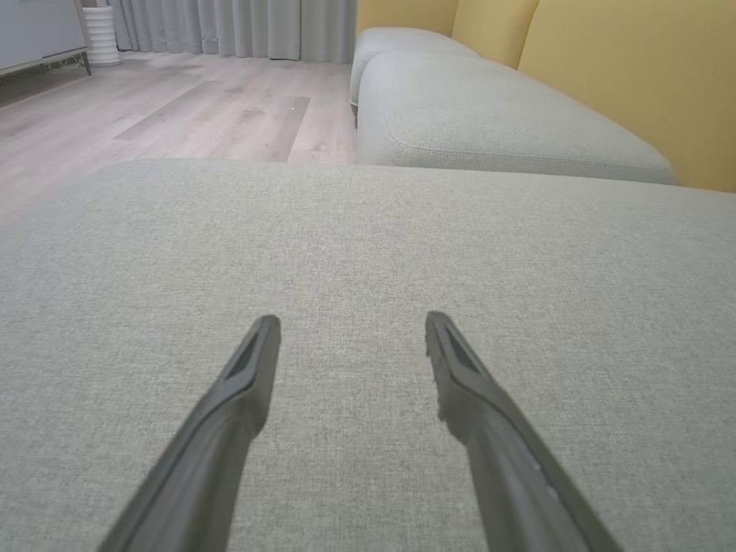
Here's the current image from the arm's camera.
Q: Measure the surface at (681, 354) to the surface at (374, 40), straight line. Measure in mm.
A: approx. 2194 mm
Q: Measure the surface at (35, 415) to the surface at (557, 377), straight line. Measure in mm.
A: approx. 271 mm
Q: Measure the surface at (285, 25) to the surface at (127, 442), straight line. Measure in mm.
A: approx. 3911 mm
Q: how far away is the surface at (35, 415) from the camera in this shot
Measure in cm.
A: approx. 16.8 cm
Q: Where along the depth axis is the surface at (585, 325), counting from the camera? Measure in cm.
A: approx. 23.9 cm
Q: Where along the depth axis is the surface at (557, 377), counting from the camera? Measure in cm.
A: approx. 20.8 cm
